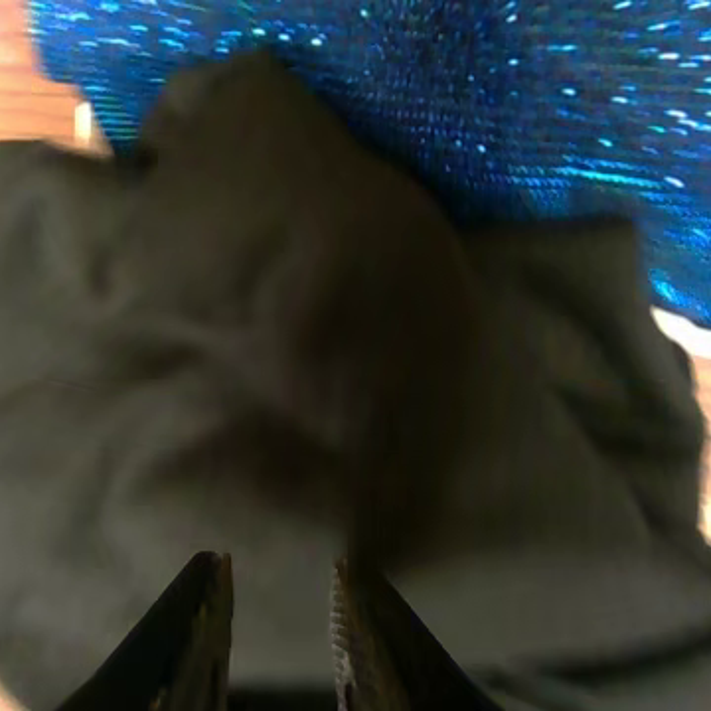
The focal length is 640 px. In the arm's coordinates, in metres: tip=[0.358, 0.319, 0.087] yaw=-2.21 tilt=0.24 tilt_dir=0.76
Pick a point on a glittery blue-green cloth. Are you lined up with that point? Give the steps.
Glittery blue-green cloth: at (708, 117)
Spot straight below the gripper: (335, 423)
Error right in the image ≈ 0.069 m
Error up in the image ≈ 0.064 m
Image right, in the arm's axes = (cos(yaw), sin(yaw)) = (cos(-2.21), sin(-2.21)) = (-0.597, -0.803)
Image up, in the arm's axes = (-sin(yaw), cos(yaw)) = (0.803, -0.597)
Move = error right * image right + error up * image up = 0.069 * (-0.597, -0.803) + 0.064 * (0.803, -0.597) = (0.010, -0.094) m
New position = tip + move = (0.358, 0.319) + (0.010, -0.094) = (0.368, 0.225) m
Length of the move = sqrt(0.010^2 + (-0.094)^2) = 0.095 m
Lined up (within 0.02 m)? 0.095 >= 0.02, so no
